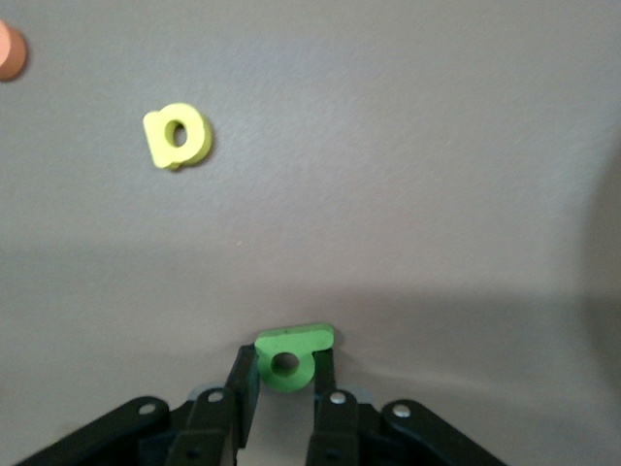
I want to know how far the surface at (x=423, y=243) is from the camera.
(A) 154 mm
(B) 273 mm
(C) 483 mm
(A) 154 mm
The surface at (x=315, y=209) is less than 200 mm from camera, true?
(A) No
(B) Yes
(B) Yes
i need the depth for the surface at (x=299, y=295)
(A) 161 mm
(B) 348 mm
(A) 161 mm
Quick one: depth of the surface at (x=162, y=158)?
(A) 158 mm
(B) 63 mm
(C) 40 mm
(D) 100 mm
(A) 158 mm
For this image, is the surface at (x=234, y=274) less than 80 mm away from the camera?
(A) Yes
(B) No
(B) No
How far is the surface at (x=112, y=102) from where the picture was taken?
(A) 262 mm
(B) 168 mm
(B) 168 mm
